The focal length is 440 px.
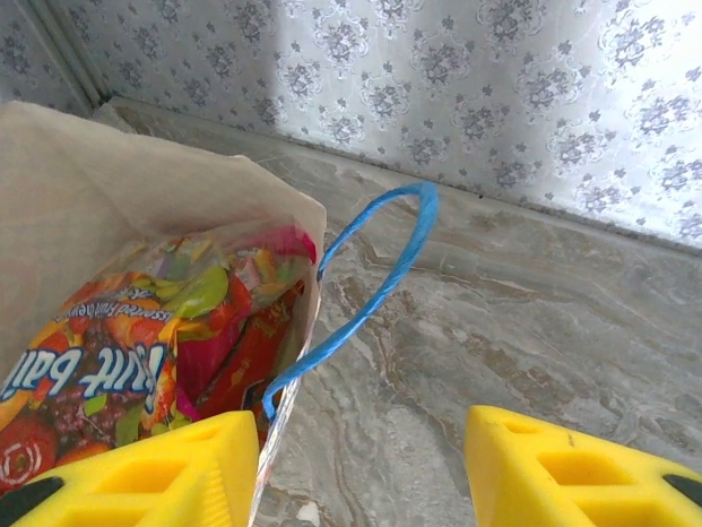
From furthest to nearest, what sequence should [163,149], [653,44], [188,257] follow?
[653,44]
[188,257]
[163,149]

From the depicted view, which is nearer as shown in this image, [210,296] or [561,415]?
[210,296]

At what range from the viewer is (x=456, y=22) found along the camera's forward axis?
17.23 inches

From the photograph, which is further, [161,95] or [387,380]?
[161,95]

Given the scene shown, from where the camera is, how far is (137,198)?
0.372 meters

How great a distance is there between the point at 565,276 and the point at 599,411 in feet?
0.520

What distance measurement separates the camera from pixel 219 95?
2.101ft

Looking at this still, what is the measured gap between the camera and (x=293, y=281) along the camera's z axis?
302mm

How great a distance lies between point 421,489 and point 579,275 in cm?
31.2

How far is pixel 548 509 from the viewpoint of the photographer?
55 mm

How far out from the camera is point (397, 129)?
0.576 metres

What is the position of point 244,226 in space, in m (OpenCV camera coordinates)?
(-0.079, -0.027, 0.330)

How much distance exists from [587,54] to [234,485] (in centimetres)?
48.4

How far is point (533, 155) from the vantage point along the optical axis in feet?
1.744

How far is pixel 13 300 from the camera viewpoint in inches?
12.93

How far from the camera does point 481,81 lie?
1.576 feet

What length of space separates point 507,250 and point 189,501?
1.755 feet

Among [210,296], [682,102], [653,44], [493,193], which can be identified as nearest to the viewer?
[210,296]

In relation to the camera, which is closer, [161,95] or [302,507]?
[302,507]

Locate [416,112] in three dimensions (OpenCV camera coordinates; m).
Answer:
(0.081, -0.186, 0.543)

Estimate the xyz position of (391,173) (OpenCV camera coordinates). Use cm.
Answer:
(5.7, -12.7, 62.2)

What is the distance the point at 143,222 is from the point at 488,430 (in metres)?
0.401

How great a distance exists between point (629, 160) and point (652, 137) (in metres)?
0.035
